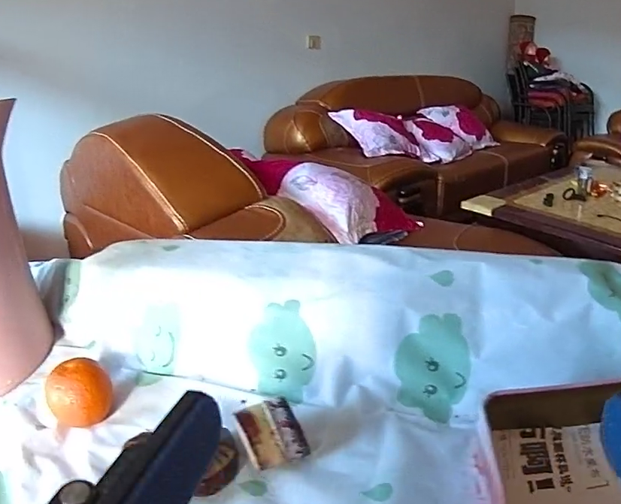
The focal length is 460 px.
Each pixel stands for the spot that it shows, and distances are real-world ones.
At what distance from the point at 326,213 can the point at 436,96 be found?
2.24 m

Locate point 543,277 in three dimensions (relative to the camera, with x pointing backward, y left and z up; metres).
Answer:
(-0.253, -0.140, -0.015)

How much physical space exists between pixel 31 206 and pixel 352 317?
7.228 feet

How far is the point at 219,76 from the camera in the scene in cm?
239.8

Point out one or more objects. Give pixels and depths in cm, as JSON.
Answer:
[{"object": "small orange", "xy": [78, 393], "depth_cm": 24.4}, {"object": "cloud-print cloth", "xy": [347, 502], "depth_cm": 19.3}]

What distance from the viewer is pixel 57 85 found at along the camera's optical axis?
1.86 metres

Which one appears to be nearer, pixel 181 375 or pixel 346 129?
pixel 181 375

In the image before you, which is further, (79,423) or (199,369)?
(199,369)

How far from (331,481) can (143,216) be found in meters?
1.09

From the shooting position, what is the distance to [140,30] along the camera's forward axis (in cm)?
203.6

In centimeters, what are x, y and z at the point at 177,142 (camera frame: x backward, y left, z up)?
(-122.1, 37.9, 29.9)

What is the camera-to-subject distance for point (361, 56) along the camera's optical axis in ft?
9.66

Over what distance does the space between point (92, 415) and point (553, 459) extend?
0.26 metres

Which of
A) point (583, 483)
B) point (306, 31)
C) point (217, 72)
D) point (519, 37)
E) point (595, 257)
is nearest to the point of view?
point (583, 483)

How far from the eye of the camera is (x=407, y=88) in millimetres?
2949

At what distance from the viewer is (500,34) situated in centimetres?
382.6

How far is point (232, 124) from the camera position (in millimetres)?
2535

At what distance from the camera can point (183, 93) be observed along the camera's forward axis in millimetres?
2295
